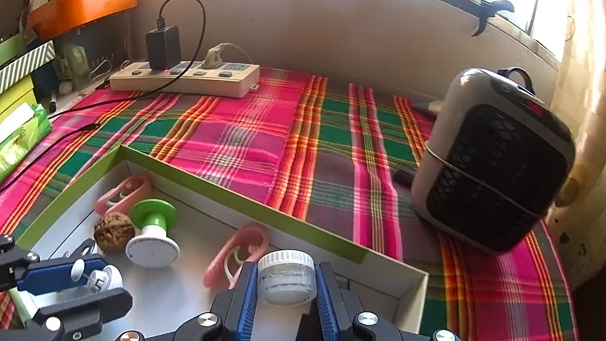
the small jar measured width: 2.5 centimetres
